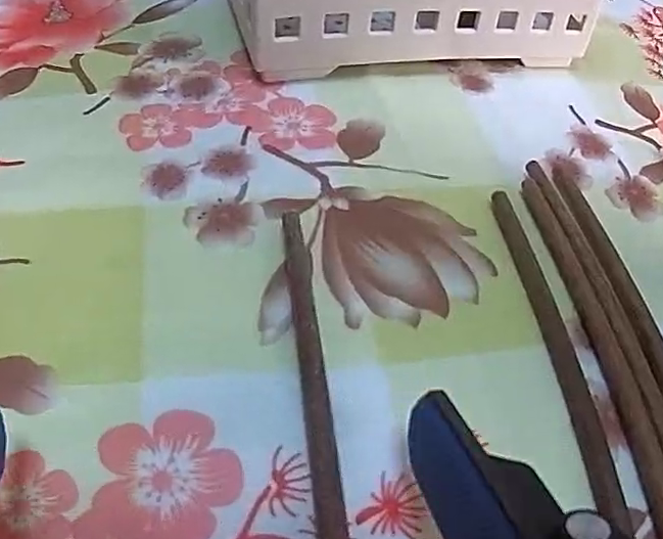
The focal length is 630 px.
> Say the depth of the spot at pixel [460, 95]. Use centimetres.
22.6
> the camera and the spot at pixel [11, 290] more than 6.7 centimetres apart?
yes
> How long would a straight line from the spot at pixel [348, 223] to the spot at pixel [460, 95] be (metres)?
0.081
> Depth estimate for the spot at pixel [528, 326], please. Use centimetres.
16.5
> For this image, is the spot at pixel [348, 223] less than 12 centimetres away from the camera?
no
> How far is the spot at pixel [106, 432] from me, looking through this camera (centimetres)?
13.3
